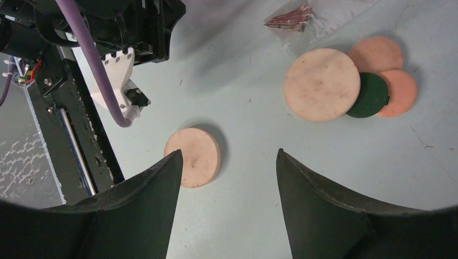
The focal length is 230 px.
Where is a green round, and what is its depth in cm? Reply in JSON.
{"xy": [372, 99], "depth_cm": 25.8}
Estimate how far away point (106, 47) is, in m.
0.259
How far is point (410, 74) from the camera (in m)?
0.264
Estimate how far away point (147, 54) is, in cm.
26.5
